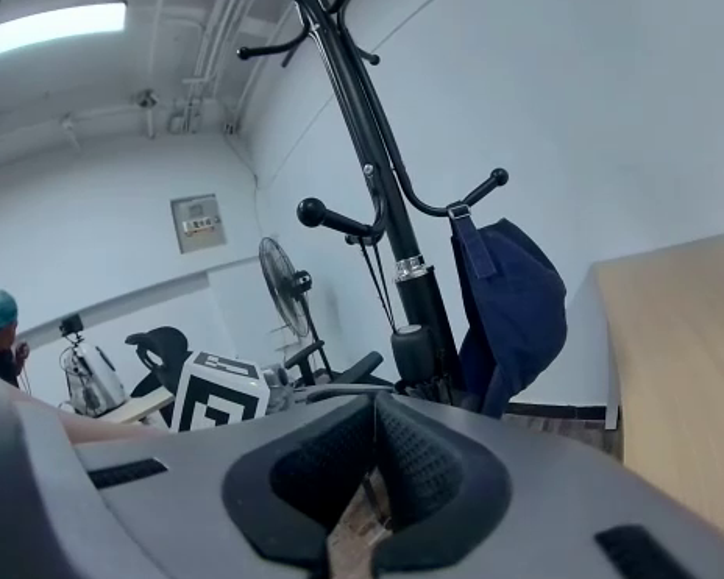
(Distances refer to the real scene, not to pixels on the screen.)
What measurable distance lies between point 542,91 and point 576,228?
586mm

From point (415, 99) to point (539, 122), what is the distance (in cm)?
64.0

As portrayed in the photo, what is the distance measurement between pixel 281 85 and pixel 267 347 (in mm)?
2617

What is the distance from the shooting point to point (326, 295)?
2099 millimetres

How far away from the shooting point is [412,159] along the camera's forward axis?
115.4 centimetres

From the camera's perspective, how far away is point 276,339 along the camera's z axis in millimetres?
2540

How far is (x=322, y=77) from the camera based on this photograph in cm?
137.8

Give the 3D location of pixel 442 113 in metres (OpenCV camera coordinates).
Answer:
(0.389, -0.862, 0.955)

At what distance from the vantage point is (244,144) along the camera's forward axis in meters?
2.432

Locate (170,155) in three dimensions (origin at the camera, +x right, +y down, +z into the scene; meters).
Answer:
(-2.051, -1.385, 1.925)

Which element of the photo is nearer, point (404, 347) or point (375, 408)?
point (375, 408)

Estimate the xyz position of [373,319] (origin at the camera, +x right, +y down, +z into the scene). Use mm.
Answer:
(86, 220, 1753)

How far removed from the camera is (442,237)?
118.3 cm

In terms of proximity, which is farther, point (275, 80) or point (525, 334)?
point (275, 80)

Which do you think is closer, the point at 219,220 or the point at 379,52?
the point at 379,52

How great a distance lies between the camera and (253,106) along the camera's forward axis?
209.1cm

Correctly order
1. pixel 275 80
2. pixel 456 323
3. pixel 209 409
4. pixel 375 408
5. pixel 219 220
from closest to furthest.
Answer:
pixel 375 408 < pixel 209 409 < pixel 456 323 < pixel 275 80 < pixel 219 220

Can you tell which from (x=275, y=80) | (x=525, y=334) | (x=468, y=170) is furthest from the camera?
(x=275, y=80)

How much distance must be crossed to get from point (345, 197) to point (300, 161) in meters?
0.645

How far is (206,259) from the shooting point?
2.152m

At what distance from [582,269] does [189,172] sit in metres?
3.253

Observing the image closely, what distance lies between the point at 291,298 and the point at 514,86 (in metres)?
1.941

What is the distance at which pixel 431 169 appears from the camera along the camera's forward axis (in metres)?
1.102
